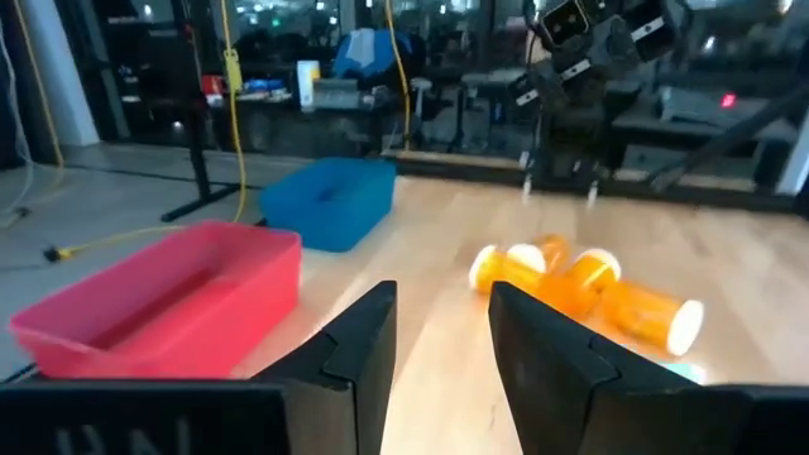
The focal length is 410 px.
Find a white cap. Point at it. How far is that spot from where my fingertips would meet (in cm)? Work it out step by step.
Where the fingertips would meet: pixel (446, 304), depth ≈ 11.0 cm
White cap: pixel (687, 322), depth ≈ 33.5 cm
Forward = object depth − fingertip depth = 33.5 − 11.0 = 22.5 cm
Right of the fingertips ≈ 22.0 cm
Down from the fingertips ≈ 5.5 cm
Total distance = √(forward² + right² + down²) = √(22.5² + 22.0² + 5.5²) = 31.9 cm
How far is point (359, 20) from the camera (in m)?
2.934
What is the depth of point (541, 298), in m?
0.392
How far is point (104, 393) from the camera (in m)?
0.035
